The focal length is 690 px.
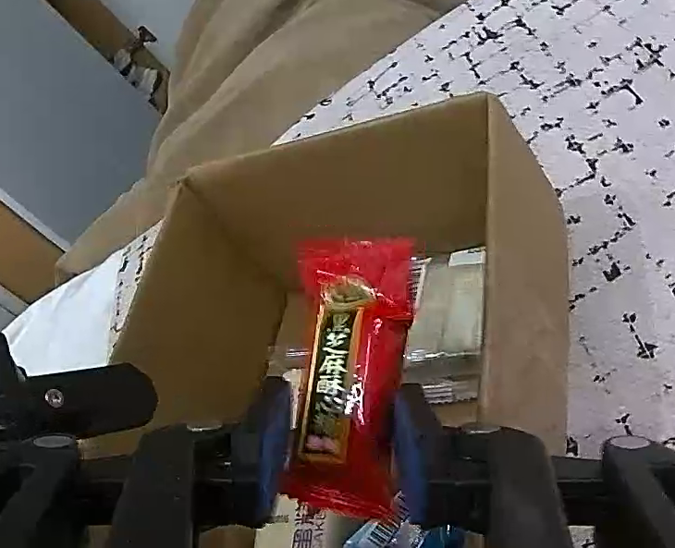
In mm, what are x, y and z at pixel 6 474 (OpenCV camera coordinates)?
(-44, 27, 82)

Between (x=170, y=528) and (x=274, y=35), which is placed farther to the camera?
(x=274, y=35)

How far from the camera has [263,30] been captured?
0.788 meters

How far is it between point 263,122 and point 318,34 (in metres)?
0.119

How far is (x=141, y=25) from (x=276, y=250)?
65.03 inches

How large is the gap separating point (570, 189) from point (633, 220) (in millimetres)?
40

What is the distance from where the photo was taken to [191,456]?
0.289ft

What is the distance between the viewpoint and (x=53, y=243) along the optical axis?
101.9 cm

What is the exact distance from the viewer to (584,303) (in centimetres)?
28.0

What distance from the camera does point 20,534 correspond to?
0.065m

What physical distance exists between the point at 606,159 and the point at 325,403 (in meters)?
0.234

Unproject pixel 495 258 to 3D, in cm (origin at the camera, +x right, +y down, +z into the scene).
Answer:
(4.6, -0.4, 19.7)

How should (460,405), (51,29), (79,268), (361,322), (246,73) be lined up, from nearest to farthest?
(361,322) < (460,405) < (246,73) < (79,268) < (51,29)

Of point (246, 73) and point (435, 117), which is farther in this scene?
point (246, 73)

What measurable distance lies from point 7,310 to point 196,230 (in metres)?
0.876

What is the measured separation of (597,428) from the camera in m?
0.245

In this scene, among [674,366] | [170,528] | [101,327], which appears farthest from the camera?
[101,327]

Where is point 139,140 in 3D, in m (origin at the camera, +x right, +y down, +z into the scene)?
(-0.433, -0.287, 1.441)

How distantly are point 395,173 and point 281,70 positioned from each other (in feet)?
1.275

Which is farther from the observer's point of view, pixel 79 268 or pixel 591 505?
pixel 79 268

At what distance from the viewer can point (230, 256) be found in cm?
33.2

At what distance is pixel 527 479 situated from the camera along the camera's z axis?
0.083 m

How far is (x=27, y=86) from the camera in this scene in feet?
3.758
